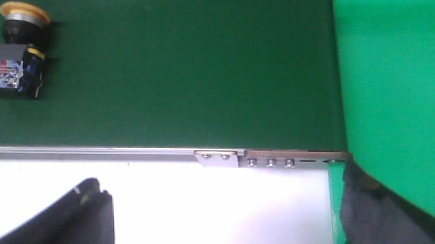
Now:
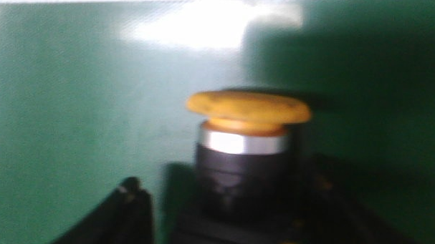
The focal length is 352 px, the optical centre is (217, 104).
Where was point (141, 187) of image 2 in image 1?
on the gripper
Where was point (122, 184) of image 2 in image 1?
on the gripper
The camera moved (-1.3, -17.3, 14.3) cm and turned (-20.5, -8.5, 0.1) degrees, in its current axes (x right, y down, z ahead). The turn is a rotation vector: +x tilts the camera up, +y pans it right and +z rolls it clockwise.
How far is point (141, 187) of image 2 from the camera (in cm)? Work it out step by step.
Match in image 1: it moves with the camera, so can't triangulate
Depth ≈ 10.2 cm
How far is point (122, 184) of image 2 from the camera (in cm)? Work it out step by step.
Match in image 1: it moves with the camera, so can't triangulate
Depth ≈ 10.5 cm
